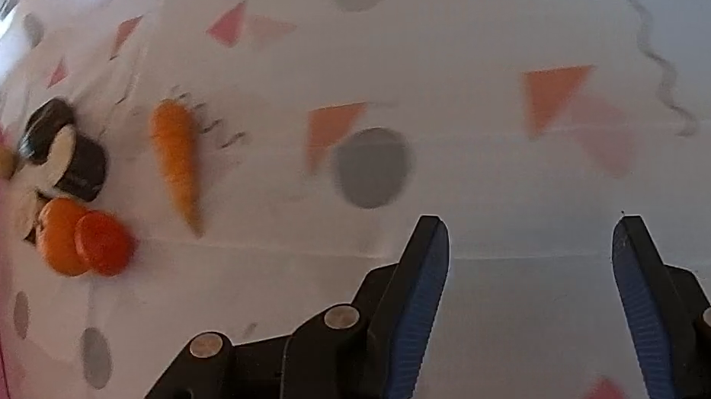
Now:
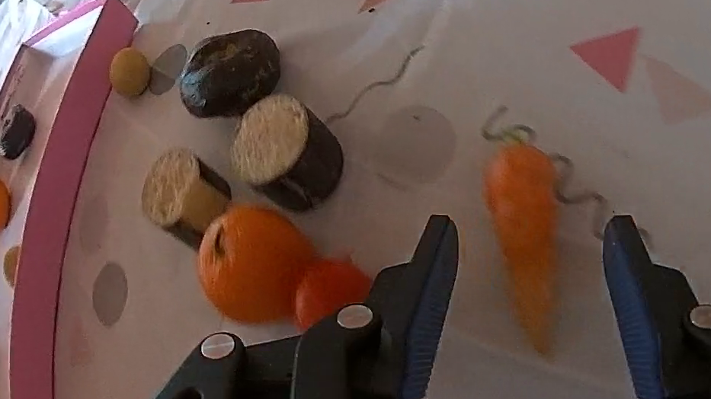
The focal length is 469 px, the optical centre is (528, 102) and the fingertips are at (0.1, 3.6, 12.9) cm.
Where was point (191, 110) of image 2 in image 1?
[30, 162]
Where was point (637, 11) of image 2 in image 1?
out of view
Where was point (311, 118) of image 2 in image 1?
[79, 135]
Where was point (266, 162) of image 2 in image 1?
[58, 169]
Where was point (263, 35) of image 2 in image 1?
[58, 99]
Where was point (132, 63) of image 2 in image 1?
[2, 156]
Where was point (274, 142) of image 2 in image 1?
[61, 155]
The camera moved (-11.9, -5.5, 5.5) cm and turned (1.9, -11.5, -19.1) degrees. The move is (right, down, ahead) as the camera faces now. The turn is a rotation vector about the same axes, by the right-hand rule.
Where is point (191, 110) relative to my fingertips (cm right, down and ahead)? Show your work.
In image 1: (30, 162)
Lens distortion: too large to triangulate
Estimated depth ≈ 15.5 cm
Right of the camera ≈ -13.7 cm
Down from the camera ≈ 0.3 cm
Offset = (right, down, depth) - fingertips = (-13.7, 0.3, 15.5) - (0.1, 3.6, 12.9) = (-13.8, -3.3, 2.6) cm
If I closed now, would that point be between the fingertips? no
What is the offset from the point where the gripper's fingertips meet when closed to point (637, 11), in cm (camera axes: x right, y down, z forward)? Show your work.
In image 1: out of view, so can't triangulate
Estimated depth ≈ 17.8 cm
Right of the camera ≈ 4.3 cm
Down from the camera ≈ -3.6 cm
Offset = (right, down, depth) - fingertips = (4.3, -3.6, 17.8) - (0.1, 3.6, 12.9) = (4.2, -7.2, 4.9) cm
If I closed now, would that point be between the fingertips? no
